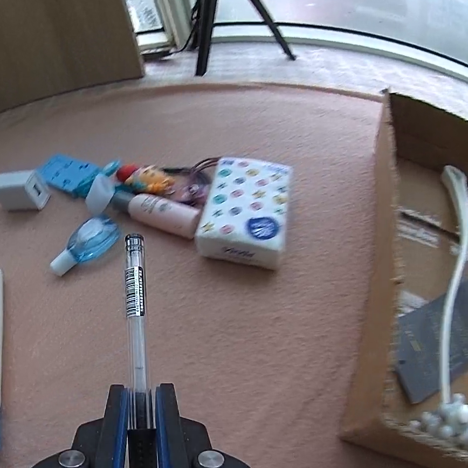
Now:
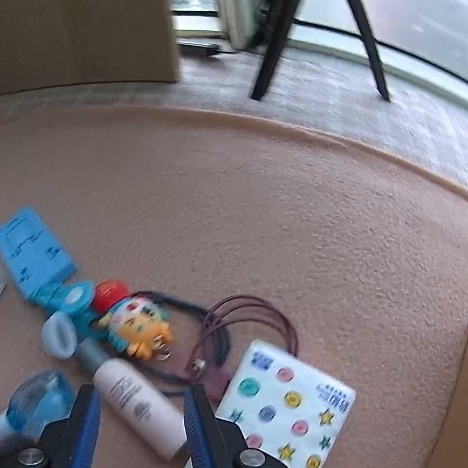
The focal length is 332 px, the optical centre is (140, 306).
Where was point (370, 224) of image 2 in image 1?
[285, 117]
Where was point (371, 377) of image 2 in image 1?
[308, 181]
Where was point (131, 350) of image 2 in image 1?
[150, 187]
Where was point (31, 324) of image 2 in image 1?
[75, 207]
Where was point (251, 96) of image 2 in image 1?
[196, 75]
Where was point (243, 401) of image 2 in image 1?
[223, 179]
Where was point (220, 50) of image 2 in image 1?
[170, 52]
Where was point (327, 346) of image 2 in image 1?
hidden
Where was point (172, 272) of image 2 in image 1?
[165, 159]
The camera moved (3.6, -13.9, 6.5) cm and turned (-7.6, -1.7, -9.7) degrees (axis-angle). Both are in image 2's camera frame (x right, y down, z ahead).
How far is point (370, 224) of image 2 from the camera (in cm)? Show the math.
Match in image 1: (285, 117)
Lens distortion: too large to triangulate
Depth by eye ≈ 16.7 cm
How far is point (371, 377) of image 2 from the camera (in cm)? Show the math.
Match in image 1: (308, 181)
Lens distortion: too large to triangulate
Depth by eye ≈ 13.9 cm
